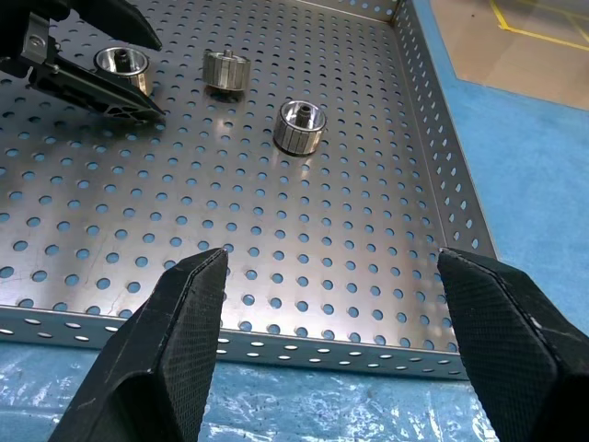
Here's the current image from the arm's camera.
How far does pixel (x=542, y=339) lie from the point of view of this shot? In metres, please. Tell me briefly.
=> Measured from the camera, pixel (x=542, y=339) is 0.062 m away.
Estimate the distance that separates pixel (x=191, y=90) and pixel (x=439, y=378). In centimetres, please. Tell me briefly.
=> Going straight from pixel (x=191, y=90) to pixel (x=439, y=378) covers 26.8 cm.
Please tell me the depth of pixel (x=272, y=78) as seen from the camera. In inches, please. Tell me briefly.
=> The distance between the lens and pixel (x=272, y=78) is 12.9 in.
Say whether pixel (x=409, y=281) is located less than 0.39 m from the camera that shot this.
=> yes
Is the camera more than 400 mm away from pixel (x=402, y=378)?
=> no
